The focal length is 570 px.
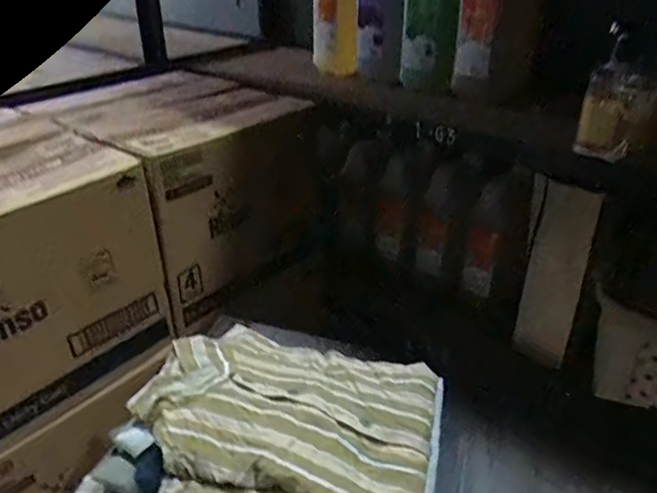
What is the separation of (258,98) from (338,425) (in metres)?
0.663

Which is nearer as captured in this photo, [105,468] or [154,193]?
[105,468]

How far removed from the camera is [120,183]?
0.839 metres

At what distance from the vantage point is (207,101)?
3.510 feet

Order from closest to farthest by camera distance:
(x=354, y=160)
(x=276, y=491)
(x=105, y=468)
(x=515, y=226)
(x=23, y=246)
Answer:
(x=276, y=491) < (x=105, y=468) < (x=23, y=246) < (x=515, y=226) < (x=354, y=160)

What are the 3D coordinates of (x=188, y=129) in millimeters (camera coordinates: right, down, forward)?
(-236, -196, 961)

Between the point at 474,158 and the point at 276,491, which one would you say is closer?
the point at 276,491

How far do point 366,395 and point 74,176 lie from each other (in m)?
0.501

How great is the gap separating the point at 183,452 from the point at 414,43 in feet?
2.909

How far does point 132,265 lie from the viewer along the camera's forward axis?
2.982 feet

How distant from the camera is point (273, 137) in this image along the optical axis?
950 millimetres

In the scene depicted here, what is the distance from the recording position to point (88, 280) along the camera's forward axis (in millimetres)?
859

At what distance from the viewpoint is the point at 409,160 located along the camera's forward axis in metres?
1.345

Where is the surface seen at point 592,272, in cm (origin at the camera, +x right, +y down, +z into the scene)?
(43.8, 4.3, 95.0)

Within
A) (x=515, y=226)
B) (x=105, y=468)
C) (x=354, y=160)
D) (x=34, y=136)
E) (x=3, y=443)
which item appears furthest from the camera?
(x=354, y=160)

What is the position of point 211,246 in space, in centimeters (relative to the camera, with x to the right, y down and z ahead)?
(-20.7, 0.1, 101.5)

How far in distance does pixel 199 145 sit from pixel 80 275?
26.4cm

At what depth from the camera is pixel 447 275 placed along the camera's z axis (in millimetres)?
1364

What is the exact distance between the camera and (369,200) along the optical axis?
4.922 feet

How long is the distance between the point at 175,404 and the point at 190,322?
0.382 m

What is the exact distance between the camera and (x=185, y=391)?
0.677 m

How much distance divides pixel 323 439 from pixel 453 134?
613mm

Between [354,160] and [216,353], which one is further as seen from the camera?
[354,160]
